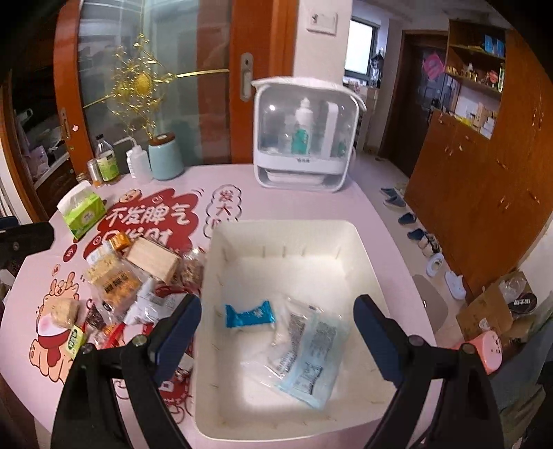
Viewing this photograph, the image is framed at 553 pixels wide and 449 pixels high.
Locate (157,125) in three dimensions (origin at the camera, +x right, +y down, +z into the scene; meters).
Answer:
(-0.422, -0.397, 0.579)

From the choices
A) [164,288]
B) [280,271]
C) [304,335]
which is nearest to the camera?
[304,335]

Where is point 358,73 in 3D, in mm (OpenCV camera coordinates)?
(1219, -2455, 2259)

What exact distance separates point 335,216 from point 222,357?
0.41 m

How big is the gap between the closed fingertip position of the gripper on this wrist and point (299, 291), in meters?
0.24

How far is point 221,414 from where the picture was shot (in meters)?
0.21

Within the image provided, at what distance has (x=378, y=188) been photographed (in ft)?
6.91

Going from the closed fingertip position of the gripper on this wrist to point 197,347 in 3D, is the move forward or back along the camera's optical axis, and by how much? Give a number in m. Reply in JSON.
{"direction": "forward", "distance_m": 0.073}

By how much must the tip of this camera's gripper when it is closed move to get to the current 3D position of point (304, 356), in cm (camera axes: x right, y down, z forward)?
(3.5, 12.1, 11.8)

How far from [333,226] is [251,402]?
31.8 centimetres

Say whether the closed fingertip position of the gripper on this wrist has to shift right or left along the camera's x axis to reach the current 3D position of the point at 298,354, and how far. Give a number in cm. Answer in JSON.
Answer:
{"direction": "right", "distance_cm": 2.8}

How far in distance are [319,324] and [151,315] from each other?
248 mm

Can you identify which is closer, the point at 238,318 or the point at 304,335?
the point at 304,335

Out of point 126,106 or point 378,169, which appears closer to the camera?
point 126,106

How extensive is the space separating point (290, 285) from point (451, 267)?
1732mm

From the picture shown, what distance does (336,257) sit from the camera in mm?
414

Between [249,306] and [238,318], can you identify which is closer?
[238,318]

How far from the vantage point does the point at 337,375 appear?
25.7 centimetres

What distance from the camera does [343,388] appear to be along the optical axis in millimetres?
243

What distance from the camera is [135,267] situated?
33.3cm

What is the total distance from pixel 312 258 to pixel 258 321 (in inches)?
6.66

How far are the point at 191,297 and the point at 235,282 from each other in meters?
0.27

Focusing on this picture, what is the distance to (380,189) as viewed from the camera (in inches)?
82.52

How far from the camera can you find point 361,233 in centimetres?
47.7

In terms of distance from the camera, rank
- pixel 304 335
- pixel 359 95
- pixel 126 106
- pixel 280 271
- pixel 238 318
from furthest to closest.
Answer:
pixel 359 95
pixel 126 106
pixel 280 271
pixel 238 318
pixel 304 335

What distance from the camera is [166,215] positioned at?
1.602ft

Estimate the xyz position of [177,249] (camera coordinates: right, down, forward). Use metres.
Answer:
(-0.210, 0.024, 0.413)
